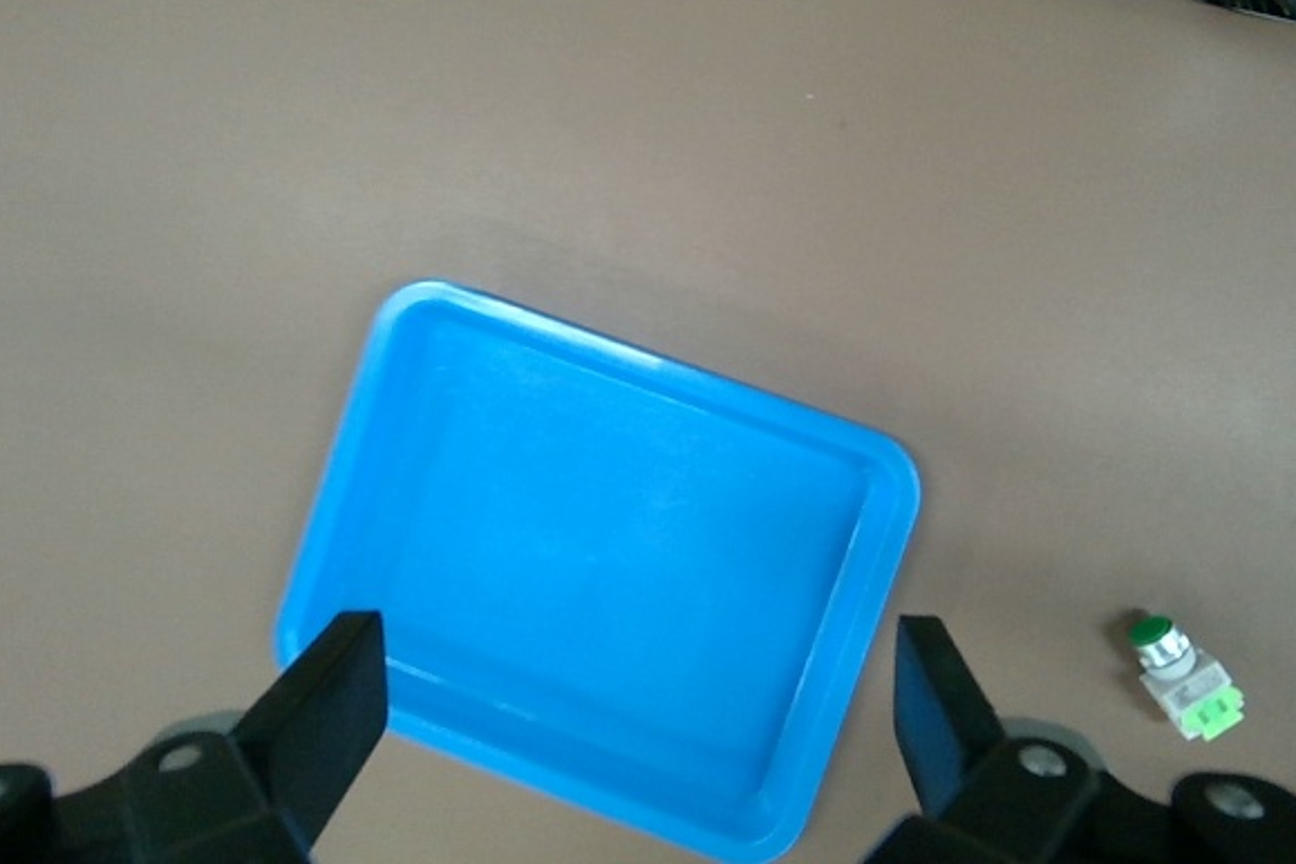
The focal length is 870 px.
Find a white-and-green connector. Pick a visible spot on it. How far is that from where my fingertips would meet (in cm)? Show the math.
Where the fingertips would meet: pixel (639, 664), depth ~ 16.4 cm
White-and-green connector: pixel (1180, 681), depth ~ 47.5 cm
Forward = object depth - fingertip depth = 47.5 - 16.4 = 31.1 cm
Right of the fingertips ~ 27.9 cm
Down from the fingertips ~ 12.9 cm
Distance = sqrt(forward**2 + right**2 + down**2) = sqrt(31.1**2 + 27.9**2 + 12.9**2) = 43.7 cm
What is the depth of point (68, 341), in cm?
54.8
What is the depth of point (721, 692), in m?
0.52
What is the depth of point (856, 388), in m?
0.51
